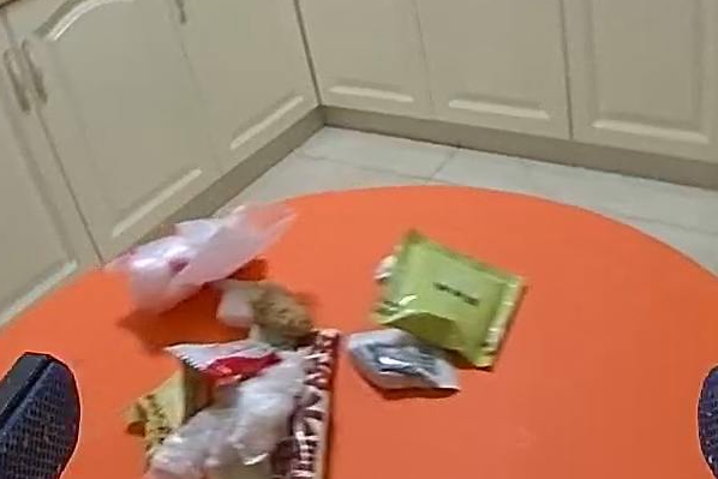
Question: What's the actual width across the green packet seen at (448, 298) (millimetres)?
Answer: 75 millimetres

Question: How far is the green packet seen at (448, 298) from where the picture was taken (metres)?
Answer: 0.412 metres

